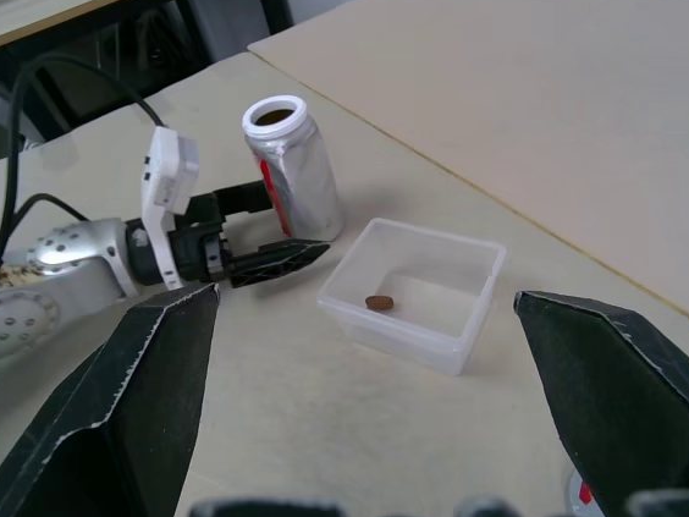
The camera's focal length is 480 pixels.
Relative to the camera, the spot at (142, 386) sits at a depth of 64 millimetres.
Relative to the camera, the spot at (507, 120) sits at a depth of 461 millimetres.
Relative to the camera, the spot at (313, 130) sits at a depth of 322 millimetres.
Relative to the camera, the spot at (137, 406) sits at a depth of 63 millimetres.
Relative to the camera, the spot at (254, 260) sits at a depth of 332 millimetres.
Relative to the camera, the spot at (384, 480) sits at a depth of 259 millimetres.
